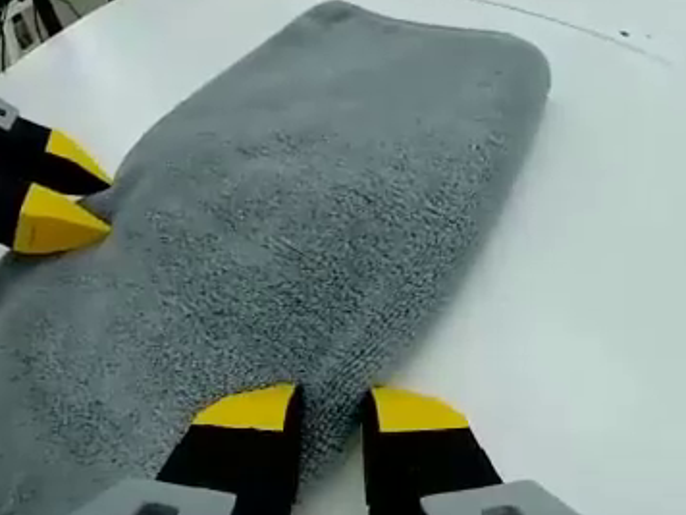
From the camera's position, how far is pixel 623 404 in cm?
11.6

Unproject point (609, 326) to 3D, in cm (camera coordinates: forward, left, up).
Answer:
(13.3, -10.4, -3.0)

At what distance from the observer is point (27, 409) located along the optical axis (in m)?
0.116

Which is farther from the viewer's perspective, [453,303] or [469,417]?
[453,303]

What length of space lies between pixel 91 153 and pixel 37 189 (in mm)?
104

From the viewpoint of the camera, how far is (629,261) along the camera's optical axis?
0.148m

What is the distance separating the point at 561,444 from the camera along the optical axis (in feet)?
0.372

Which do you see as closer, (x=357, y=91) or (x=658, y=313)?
(x=658, y=313)

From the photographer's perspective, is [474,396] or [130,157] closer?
[474,396]

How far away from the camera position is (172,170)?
0.173 metres

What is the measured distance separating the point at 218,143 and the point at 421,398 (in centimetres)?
14.3

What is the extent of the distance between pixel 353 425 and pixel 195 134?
153mm

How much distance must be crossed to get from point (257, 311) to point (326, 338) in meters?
0.025

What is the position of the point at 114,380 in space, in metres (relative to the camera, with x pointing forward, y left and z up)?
(0.122, 0.079, -0.046)

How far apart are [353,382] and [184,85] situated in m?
0.250

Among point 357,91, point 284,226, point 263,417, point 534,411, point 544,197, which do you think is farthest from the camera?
point 357,91

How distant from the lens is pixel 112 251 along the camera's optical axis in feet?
0.504

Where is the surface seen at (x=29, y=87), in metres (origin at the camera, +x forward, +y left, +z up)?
(0.333, 0.359, 0.184)

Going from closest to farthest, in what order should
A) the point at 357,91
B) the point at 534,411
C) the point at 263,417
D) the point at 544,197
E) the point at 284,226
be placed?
the point at 263,417 → the point at 534,411 → the point at 284,226 → the point at 544,197 → the point at 357,91

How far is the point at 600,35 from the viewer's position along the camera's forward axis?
10.47 inches

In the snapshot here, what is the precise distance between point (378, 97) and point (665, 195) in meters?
0.164

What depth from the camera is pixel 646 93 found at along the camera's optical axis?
8.44 inches

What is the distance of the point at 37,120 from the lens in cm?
27.8
